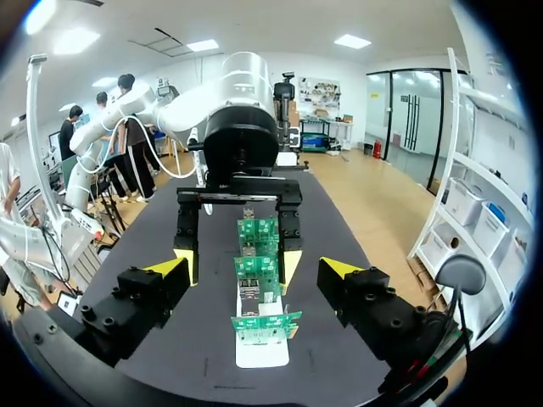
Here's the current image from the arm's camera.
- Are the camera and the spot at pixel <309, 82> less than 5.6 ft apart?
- No
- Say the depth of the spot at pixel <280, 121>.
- ~7.3 ft
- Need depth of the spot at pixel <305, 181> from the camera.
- ~2.4 ft
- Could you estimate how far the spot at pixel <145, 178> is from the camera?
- ~6.7 ft
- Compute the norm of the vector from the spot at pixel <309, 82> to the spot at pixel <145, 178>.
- ~12.4 ft
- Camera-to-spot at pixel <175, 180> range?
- ~2.6 ft
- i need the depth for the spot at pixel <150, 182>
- ~7.1 ft
